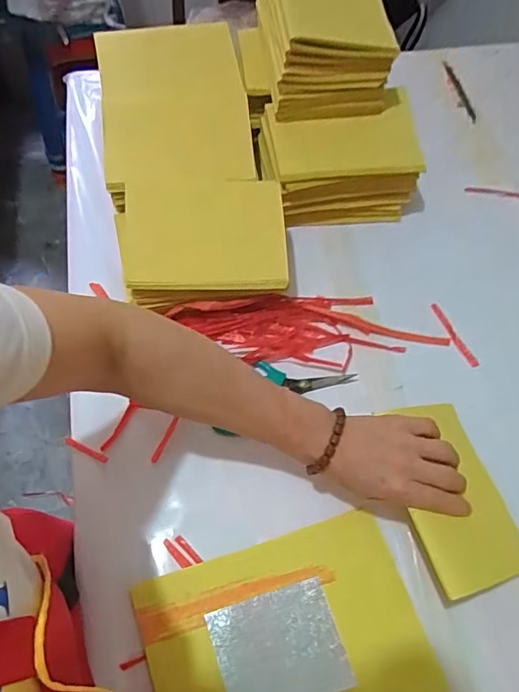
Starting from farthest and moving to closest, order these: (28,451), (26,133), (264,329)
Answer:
(26,133) > (28,451) > (264,329)

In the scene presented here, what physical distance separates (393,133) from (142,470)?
460 millimetres

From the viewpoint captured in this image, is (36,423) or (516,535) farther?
(36,423)

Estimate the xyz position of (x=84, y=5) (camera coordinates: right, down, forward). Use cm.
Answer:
(-48.1, -91.0, 143.6)

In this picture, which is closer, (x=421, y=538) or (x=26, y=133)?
(x=421, y=538)

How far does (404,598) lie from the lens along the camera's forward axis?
16.48 inches

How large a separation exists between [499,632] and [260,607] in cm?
20.9

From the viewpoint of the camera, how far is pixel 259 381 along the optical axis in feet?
1.243

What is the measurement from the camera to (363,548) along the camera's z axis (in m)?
0.439

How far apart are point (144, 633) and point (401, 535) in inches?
9.79

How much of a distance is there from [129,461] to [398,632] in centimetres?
28.2

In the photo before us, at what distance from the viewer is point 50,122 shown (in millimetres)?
1801

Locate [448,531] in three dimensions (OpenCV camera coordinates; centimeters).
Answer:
(15.3, 15.2, 40.2)

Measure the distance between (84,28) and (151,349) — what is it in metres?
1.484

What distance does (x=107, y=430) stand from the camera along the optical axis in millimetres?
476

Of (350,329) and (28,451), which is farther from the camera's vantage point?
(28,451)

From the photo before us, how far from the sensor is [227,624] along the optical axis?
39.7 centimetres

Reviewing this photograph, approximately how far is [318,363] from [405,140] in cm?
27.1

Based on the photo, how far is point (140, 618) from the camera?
38.6cm

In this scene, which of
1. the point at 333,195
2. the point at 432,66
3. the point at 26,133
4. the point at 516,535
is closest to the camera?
the point at 516,535

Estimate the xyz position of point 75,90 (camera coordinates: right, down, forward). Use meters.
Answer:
(-0.255, -0.344, 0.708)

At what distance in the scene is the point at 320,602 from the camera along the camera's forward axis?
1.363 feet

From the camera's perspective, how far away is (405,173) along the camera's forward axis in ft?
1.963
